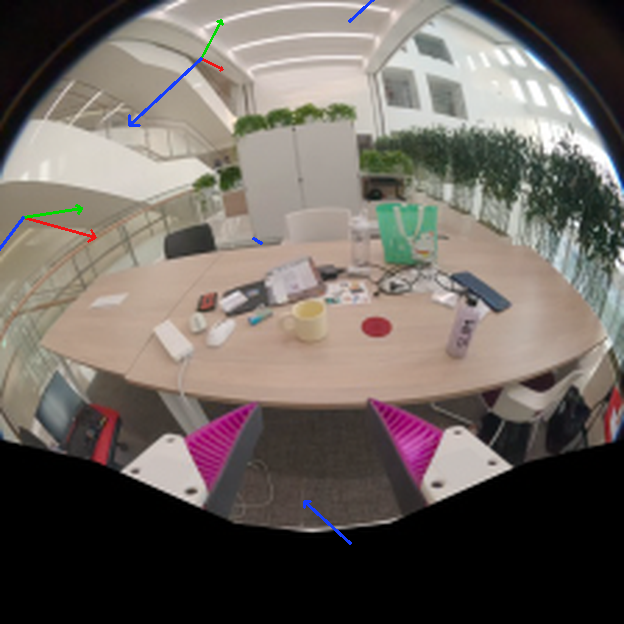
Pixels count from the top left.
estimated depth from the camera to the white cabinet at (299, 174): 291.2 centimeters
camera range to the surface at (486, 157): 210.1 centimeters
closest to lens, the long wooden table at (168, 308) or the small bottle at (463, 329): The small bottle
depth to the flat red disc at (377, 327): 70.9 centimeters
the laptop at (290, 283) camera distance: 95.3 centimeters
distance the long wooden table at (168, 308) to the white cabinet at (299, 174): 272.7 centimeters
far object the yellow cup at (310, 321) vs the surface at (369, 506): The surface at (369, 506)
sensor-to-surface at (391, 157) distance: 329.1 centimeters
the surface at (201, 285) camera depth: 107.0 centimeters
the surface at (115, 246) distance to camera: 287.0 centimeters
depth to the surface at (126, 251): 312.3 centimeters
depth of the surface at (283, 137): 262.2 centimeters
